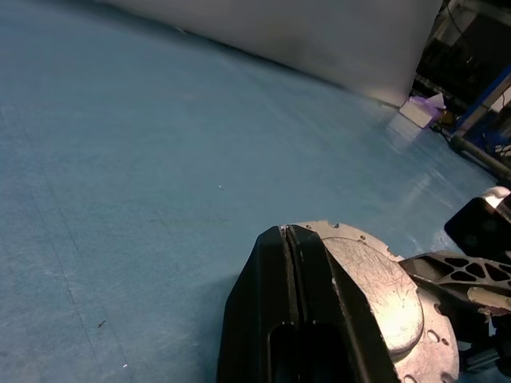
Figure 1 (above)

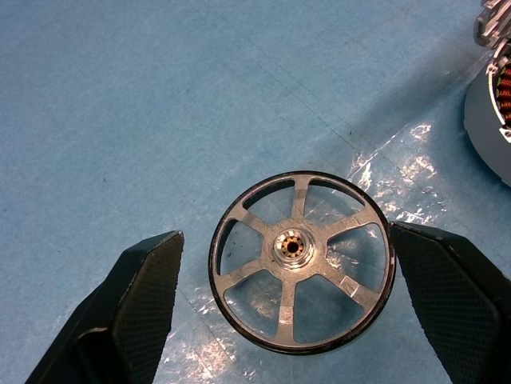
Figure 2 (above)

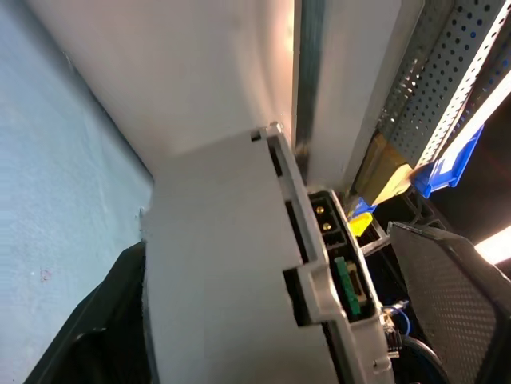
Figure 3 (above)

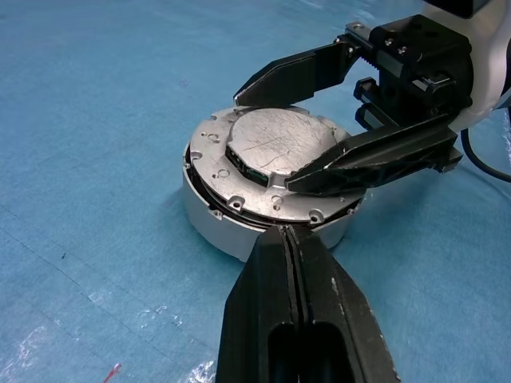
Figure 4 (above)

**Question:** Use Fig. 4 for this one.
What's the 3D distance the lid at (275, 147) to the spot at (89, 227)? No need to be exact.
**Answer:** Going straight from the lid at (275, 147) to the spot at (89, 227) covers 10 centimetres.

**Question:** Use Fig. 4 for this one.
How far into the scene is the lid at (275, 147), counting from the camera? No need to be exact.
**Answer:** The range from the camera to the lid at (275, 147) is 15 centimetres.

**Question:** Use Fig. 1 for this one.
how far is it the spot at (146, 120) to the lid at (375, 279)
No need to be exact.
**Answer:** Measured in 3D, the distance from the spot at (146, 120) to the lid at (375, 279) is 21 centimetres.

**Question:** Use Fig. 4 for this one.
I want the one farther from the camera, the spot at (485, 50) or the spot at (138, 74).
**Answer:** Of the spot at (485, 50) and the spot at (138, 74), the one with the larger depth is the spot at (138, 74).

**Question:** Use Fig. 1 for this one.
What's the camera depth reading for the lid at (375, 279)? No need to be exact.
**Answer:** The scene depth at the lid at (375, 279) is 11 centimetres.

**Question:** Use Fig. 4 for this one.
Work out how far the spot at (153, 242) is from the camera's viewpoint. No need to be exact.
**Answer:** Measured from the camera, the spot at (153, 242) is 16 centimetres away.

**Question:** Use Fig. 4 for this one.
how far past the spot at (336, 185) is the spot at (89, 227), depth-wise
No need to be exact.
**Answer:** The front-to-back separation from the spot at (336, 185) back to the spot at (89, 227) is 3 centimetres.

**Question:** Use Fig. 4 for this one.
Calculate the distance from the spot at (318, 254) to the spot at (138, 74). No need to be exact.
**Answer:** A string stretched from the spot at (318, 254) to the spot at (138, 74) would measure 25 centimetres.

